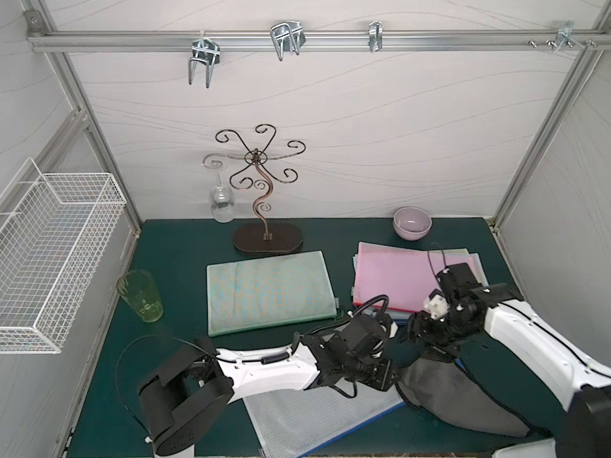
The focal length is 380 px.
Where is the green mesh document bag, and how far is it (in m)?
(282, 291), 1.035 m
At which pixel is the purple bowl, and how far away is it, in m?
(410, 223), 1.197 m
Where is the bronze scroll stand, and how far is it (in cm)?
(263, 237), 117.7 cm
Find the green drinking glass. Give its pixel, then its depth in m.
(138, 288), 0.963 m
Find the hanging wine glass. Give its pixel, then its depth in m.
(222, 198), 0.980 m
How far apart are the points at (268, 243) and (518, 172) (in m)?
0.771
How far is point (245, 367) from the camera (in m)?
0.513
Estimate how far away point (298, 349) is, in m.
0.605
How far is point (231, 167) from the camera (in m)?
0.899
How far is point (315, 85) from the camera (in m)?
0.929
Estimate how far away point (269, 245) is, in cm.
116.6
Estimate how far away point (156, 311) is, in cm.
100.1
